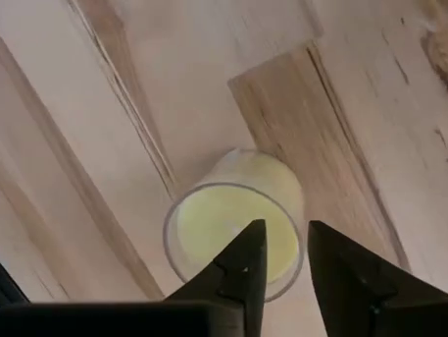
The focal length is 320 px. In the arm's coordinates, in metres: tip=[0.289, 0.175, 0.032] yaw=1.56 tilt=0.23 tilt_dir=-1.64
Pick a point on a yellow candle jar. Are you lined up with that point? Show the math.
Yellow candle jar: at (226, 221)
Going straight down, the gripper lands at: (294, 225)
Gap right in the picture ≈ -0.026 m
Gap up in the picture ≈ -0.001 m
Picture right, in the arm's axes = (cos(yaw), sin(yaw)) = (cos(1.56), sin(1.56)) = (0.011, 1.000)
Picture up, in the arm's axes = (-sin(yaw), cos(yaw)) = (-1.000, 0.011)
Move = gap right · picture right + gap up · picture up = -0.026 · (0.011, 1.000) + (-0.001) · (-1.000, 0.011) = (0.001, -0.026) m
New position = tip + move = (0.289, 0.175) + (0.001, -0.026) = (0.290, 0.149) m
Distance to move = √(0.001² + (-0.026)²) = 0.026 m
Lined up (within 0.02 m)? 0.026 ≥ 0.02, so no
